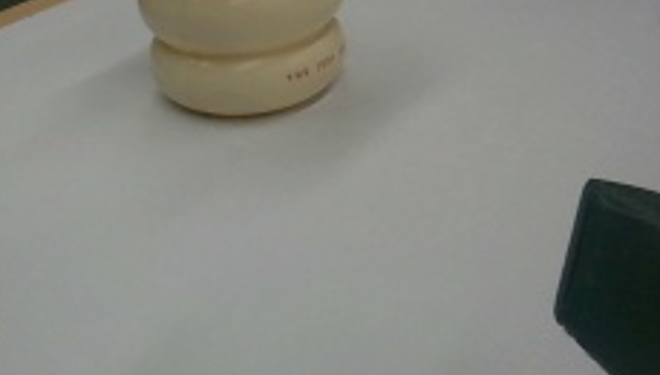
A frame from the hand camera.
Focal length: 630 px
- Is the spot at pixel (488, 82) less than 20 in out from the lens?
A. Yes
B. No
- A. Yes
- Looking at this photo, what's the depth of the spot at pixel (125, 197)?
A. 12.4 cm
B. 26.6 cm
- B. 26.6 cm
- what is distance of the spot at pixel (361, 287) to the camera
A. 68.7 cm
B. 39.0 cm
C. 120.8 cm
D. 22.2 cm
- D. 22.2 cm
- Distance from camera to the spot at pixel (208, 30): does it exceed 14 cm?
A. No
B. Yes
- B. Yes
